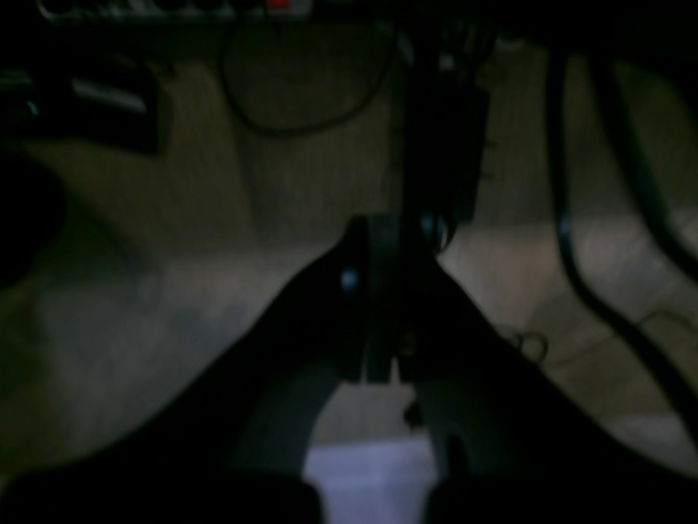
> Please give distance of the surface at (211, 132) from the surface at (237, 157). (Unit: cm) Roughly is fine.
4cm
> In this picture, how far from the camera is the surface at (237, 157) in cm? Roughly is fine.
51cm
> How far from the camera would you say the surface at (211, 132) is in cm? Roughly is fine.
49cm
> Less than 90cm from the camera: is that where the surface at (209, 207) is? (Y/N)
Y
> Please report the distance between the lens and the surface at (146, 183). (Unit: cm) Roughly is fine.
53cm
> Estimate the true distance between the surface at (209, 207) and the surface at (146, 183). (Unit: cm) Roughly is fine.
8cm
